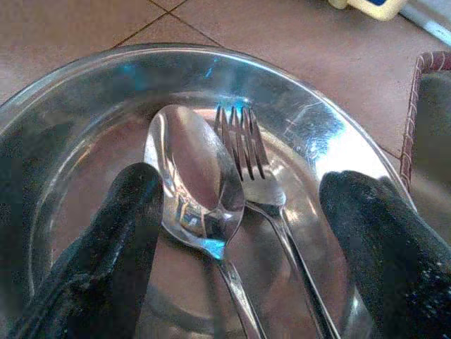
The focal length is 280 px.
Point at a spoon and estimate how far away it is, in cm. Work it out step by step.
Location: (204, 194)
Edge pixels: (171, 234), (242, 214)
Apparent span = sqrt((242 - 171)^2 + (234 - 214)^2) = 74 px
True span: about 3.1 cm
Distance = focal length * true span / apparent span = 280 * 3.1 / 74 = 11.7 cm
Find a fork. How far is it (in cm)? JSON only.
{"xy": [263, 193], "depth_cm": 13.9}
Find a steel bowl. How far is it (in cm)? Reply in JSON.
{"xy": [74, 127], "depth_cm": 11.9}
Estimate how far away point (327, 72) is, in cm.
21.6
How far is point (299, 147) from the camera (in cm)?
15.8
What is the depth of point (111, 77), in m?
0.123
